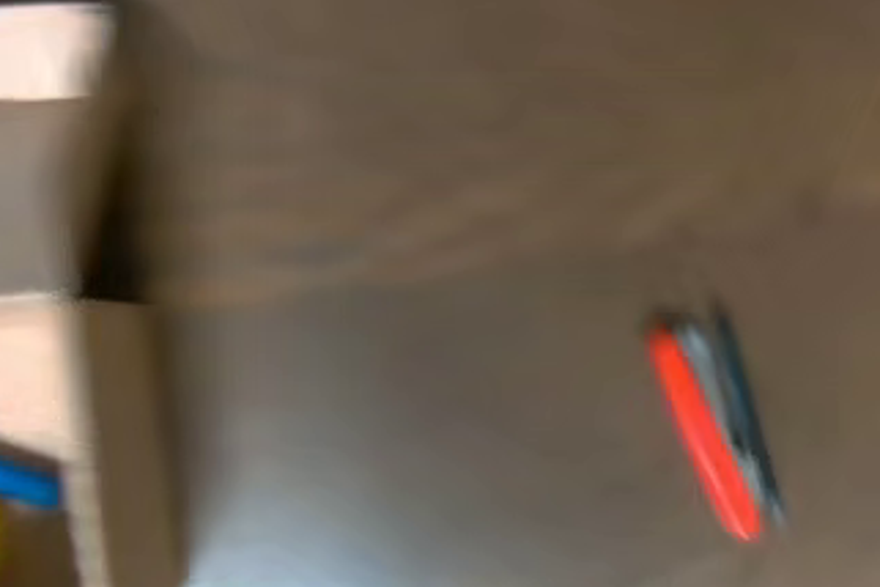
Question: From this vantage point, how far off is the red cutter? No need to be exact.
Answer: 0.42 metres.

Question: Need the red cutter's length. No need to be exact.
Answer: 0.12 metres.

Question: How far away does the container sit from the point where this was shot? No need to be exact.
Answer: 0.34 metres.

